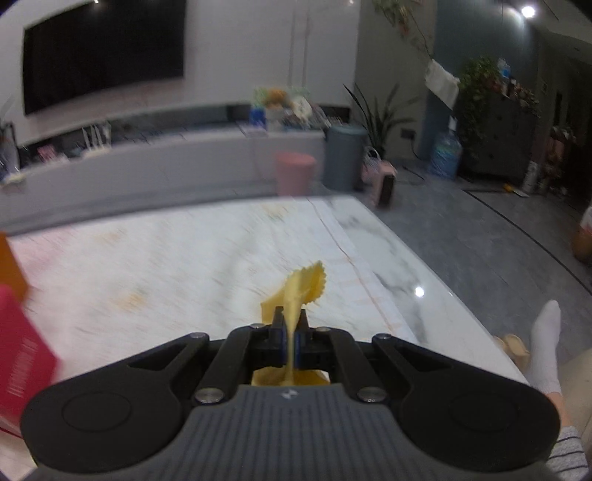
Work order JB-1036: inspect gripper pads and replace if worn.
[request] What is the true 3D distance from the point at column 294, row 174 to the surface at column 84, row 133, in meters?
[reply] 1.40 m
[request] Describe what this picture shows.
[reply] A black two-fingered gripper holds a crumpled yellowish piece of material over a pale surface, with a wall-mounted screen, bins and plants in the blurry background.
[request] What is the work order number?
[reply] JB-1036
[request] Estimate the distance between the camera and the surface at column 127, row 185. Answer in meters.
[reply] Roughly 1.42 m from the viewpoint.
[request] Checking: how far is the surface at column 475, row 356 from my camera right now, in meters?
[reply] Roughly 0.27 m from the viewpoint.
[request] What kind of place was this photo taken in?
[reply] An indoor room
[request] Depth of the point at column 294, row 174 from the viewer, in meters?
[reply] Roughly 1.36 m.
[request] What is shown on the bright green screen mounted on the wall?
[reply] The screen is black, not green.
